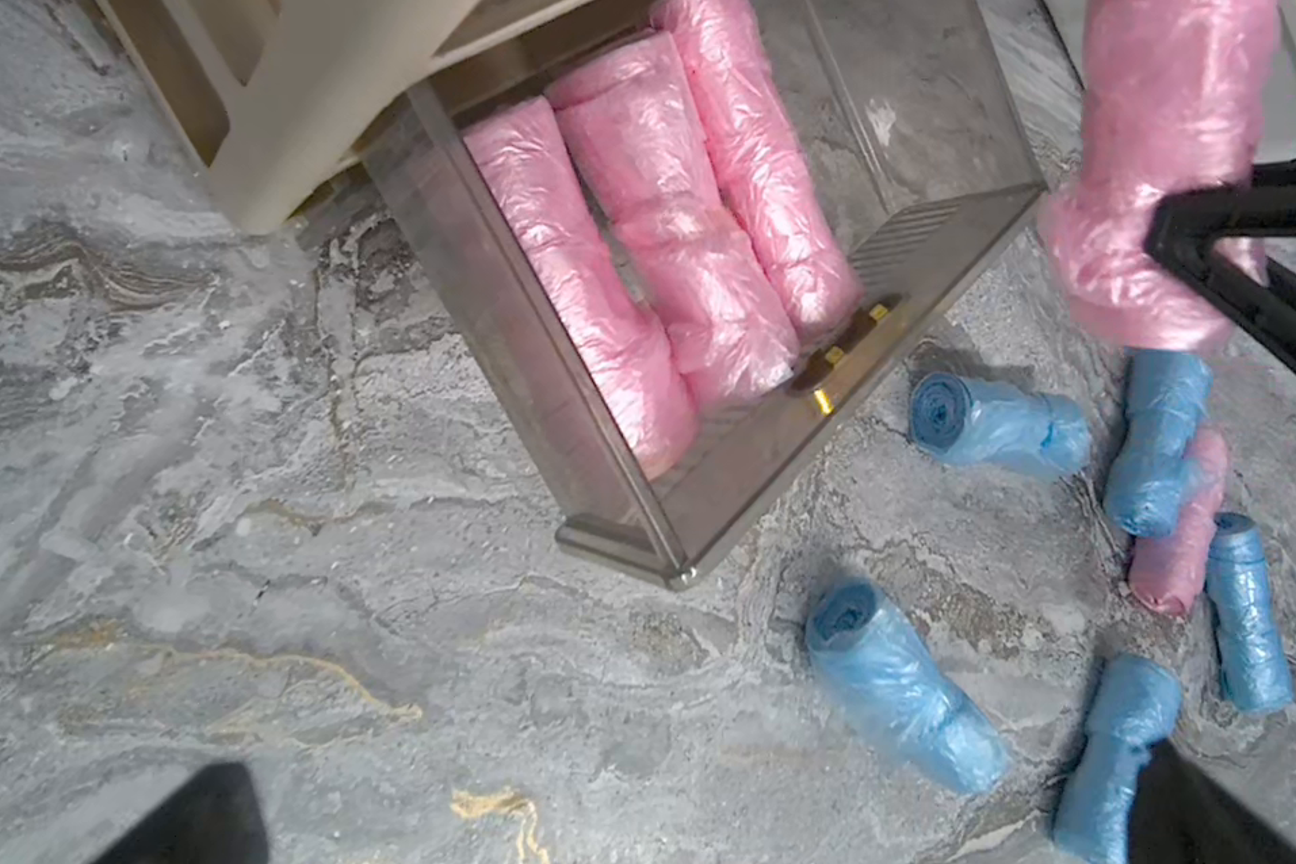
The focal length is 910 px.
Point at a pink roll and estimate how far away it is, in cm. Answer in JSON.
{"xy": [520, 155], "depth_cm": 23.6}
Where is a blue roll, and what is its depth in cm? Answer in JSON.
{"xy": [908, 707], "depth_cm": 38.4}
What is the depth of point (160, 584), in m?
0.272
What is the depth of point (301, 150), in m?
0.213
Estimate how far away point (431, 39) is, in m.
0.157
